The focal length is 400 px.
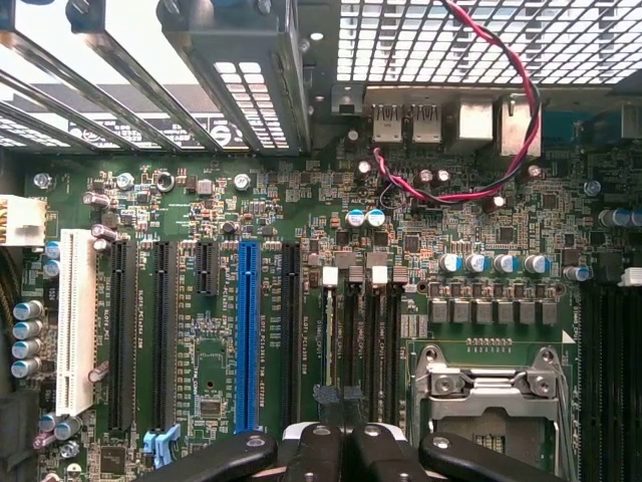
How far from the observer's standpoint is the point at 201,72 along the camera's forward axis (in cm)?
10.5

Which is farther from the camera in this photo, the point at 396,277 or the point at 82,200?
the point at 82,200

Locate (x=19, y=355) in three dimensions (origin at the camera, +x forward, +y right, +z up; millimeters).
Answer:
(186, -144, -53)

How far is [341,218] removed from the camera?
0.640ft

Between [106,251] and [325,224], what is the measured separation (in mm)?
108

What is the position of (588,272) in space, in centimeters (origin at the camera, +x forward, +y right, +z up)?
(18.7, 12.8, -1.3)

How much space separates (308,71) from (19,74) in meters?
0.088

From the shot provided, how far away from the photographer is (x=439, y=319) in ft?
0.617

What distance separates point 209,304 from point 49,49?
125 mm

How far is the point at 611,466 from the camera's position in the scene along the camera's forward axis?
18.7 cm

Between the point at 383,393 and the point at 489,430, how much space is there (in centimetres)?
5.3

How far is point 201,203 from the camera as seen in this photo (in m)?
0.196

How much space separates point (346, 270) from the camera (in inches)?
7.52

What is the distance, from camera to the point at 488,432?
18.8cm

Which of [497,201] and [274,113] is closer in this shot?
[274,113]

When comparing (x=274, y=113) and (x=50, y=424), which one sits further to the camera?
(x=50, y=424)

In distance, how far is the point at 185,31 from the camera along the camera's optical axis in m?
0.087

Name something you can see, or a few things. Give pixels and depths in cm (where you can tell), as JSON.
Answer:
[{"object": "red-black cable", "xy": [479, 193]}, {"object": "processor socket", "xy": [492, 397], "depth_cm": 18.4}]
